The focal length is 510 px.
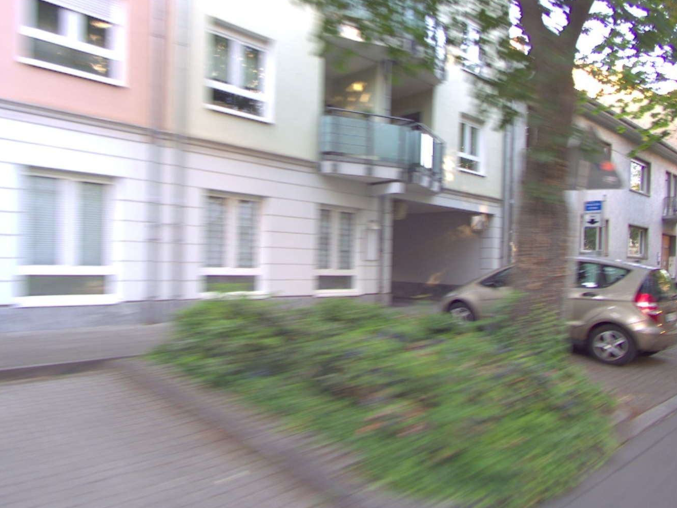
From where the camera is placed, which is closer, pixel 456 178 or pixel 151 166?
pixel 151 166

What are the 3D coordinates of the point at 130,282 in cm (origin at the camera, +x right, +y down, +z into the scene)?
(-345, 46, 818)

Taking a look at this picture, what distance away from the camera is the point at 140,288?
27.2 feet

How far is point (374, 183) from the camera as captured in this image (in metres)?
12.2

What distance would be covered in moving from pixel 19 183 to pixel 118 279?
6.56 ft

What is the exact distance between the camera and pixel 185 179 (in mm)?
8874

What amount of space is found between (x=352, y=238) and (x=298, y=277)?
83.5 inches

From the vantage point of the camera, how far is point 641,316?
781 centimetres

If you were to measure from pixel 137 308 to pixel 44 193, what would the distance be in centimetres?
225

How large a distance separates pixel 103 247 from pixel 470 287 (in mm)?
6570

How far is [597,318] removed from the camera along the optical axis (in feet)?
26.9

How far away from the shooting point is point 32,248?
732 cm

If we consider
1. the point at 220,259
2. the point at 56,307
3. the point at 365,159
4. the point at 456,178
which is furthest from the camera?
the point at 456,178

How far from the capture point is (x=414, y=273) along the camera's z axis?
1865cm

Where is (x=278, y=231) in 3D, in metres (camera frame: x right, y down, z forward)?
(-1.24, -0.45, 10.38)

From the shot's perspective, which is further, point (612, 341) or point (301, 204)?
point (301, 204)

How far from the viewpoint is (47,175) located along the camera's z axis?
747 cm

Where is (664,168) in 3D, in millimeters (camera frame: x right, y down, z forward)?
(17161, -4339, 28590)

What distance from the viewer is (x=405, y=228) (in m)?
19.0

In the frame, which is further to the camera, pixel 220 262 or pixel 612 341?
pixel 220 262

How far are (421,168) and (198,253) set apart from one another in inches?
228

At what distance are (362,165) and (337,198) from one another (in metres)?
0.88

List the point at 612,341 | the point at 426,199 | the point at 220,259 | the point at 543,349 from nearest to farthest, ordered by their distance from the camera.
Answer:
the point at 612,341
the point at 543,349
the point at 220,259
the point at 426,199
